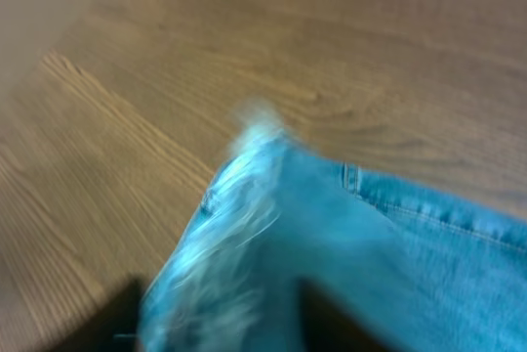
- Left or right: where is the jeans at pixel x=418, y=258 relative to the jaws? Answer in a sentence.
- Relative to the end effector, the jeans falls on the right.
- 5.2 cm forward along the gripper axis — would that still leave it short of the jeans? Answer yes or no.
- Yes.
